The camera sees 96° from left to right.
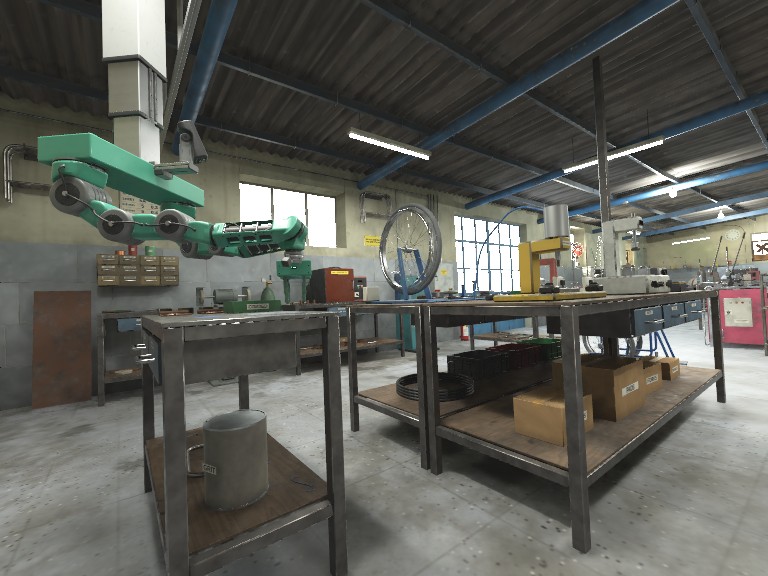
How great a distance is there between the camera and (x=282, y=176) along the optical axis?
4920 millimetres

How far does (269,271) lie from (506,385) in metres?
3.46

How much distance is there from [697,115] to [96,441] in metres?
7.38

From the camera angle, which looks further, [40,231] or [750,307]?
[750,307]

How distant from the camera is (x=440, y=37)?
290.7 centimetres

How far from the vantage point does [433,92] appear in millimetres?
3728

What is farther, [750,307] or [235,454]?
[750,307]

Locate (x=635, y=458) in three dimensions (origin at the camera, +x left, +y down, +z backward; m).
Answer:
(-1.312, 0.890, -1.813)

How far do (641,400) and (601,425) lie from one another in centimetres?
43.2

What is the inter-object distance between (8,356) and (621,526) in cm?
476.9

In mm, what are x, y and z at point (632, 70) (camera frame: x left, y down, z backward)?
(-2603, -2278, -3638)

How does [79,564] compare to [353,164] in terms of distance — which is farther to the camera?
[353,164]

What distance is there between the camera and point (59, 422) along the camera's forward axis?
2772 mm

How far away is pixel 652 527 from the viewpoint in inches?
50.68

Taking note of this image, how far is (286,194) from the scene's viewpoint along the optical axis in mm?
5262

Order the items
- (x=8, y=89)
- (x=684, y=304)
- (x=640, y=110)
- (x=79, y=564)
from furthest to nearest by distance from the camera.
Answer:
(x=640, y=110), (x=8, y=89), (x=684, y=304), (x=79, y=564)

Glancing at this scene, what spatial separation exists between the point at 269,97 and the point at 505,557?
4.08 metres

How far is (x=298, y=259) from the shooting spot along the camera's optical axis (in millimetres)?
1143

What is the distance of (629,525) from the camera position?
1.30 meters

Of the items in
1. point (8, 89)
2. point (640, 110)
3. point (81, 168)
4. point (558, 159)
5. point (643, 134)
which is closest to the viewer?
point (81, 168)

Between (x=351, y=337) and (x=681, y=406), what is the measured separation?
1.94 m

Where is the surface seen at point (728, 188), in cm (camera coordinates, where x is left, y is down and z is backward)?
(-812.9, -234.8, -819.6)

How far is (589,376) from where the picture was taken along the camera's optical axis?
5.744ft
